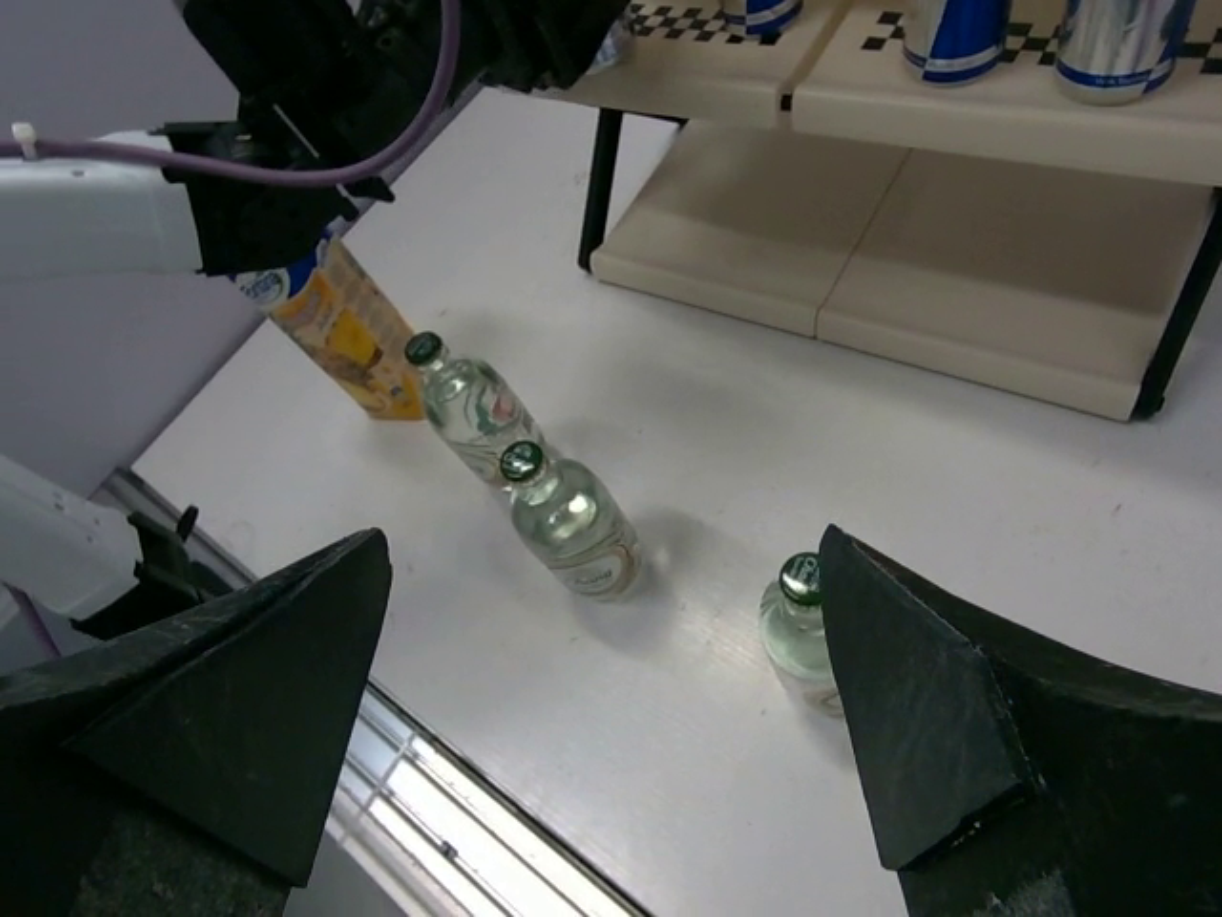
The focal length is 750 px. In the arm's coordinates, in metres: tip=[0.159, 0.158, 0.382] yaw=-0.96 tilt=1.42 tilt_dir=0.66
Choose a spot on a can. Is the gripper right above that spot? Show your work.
Can: at (951, 37)
Where the gripper would land: (805, 788)
Offset right in the picture ~ 0.137 m
Offset up in the picture ~ 0.316 m
Picture right, in the arm's axes = (cos(yaw), sin(yaw)) = (cos(-0.96), sin(-0.96)) = (0.574, -0.819)
Picture up, in the arm's axes = (-sin(yaw), cos(yaw)) = (0.819, 0.574)
Move = offset right * picture right + offset up * picture up = 0.137 * (0.574, -0.819) + 0.316 * (0.819, 0.574) = (0.337, 0.069) m
Goal = tip + move = (0.159, 0.158) + (0.337, 0.069) = (0.496, 0.227) m
Distance to move = sqrt(0.337**2 + 0.069**2) = 0.344 m
Lined up (within 0.02 m)? 0.344 >= 0.02, so no
